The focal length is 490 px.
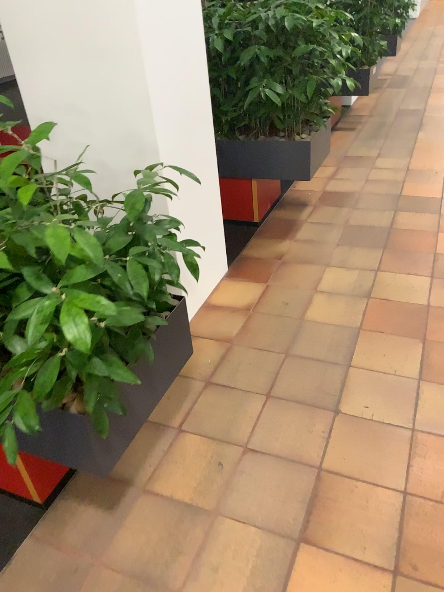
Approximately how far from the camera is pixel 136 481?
1565mm

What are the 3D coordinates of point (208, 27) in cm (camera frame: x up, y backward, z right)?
(139, -260, -7)

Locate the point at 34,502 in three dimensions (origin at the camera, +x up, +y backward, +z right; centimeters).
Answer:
(-65, -151, -57)

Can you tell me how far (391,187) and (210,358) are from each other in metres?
2.10

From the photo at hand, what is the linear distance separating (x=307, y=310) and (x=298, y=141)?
40.9 inches

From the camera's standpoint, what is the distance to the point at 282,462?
1.58 meters

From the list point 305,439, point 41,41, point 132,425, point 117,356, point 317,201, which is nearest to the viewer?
point 117,356

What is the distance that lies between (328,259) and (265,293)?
0.47 meters

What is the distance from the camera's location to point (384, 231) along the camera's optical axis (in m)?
2.87

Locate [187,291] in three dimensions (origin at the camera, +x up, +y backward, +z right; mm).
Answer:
(-8, -2256, -155)

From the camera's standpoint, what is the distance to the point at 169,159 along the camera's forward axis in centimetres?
194

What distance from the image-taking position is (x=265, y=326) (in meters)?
2.20

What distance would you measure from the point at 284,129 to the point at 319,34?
49 cm

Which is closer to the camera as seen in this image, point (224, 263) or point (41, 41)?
point (41, 41)

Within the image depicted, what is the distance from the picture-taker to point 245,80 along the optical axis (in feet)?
8.76

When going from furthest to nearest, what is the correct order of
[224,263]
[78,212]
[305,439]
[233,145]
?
[233,145], [224,263], [305,439], [78,212]

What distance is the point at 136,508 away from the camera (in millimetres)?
1477

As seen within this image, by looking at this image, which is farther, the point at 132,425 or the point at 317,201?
the point at 317,201

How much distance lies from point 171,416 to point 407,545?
865 millimetres

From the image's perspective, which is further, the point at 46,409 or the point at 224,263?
the point at 224,263

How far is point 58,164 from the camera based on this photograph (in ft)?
5.91

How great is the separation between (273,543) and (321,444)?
0.38 metres

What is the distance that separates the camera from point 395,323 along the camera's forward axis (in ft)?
6.96
